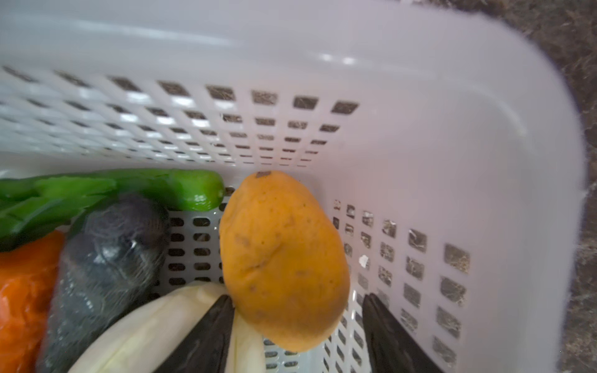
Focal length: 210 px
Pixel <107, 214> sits 95 millimeters from the camera.
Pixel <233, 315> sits 95 millimeters from the camera.
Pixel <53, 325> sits 101 millimeters from the camera.
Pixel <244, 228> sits 89 millimeters from the camera.
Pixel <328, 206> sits 137 millimeters from the camera.
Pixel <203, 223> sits 137 millimeters from the camera.
